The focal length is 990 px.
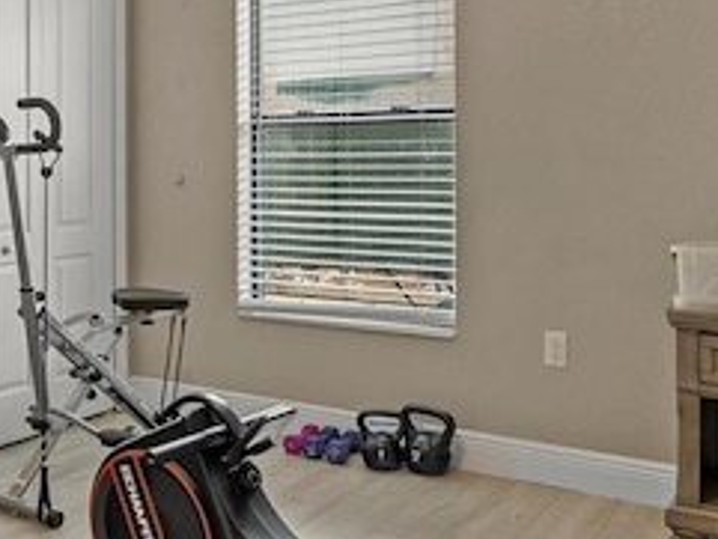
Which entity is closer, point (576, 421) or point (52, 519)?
point (52, 519)

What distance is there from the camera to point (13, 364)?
4.04 metres

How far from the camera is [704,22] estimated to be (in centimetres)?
350

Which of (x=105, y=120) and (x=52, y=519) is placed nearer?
(x=52, y=519)

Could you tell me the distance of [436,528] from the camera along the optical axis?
11.1 ft

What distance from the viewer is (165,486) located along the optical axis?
7.28 ft

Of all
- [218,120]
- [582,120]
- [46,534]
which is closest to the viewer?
[46,534]

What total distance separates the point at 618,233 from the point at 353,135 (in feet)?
3.76

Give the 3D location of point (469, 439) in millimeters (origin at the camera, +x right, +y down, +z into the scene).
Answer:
(394, 639, 3999)

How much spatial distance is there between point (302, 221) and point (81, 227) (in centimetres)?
102

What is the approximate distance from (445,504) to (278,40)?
80.9 inches

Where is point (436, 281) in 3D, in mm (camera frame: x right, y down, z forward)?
(287, 38, 4093)

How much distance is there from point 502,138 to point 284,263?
3.75 ft

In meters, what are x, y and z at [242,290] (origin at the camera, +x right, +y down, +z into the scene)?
(-0.54, 0.09, 4.49)

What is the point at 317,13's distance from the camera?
4219mm

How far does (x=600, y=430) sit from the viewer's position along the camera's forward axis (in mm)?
3806

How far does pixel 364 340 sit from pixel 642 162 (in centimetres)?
130

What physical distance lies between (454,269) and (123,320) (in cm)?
135

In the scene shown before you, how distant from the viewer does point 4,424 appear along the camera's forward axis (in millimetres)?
4026

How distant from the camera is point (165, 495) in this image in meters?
2.23

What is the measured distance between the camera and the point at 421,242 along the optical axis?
4107mm

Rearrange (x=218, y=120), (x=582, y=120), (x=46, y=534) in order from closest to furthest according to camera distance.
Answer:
(x=46, y=534) → (x=582, y=120) → (x=218, y=120)

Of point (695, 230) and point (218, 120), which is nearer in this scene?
point (695, 230)
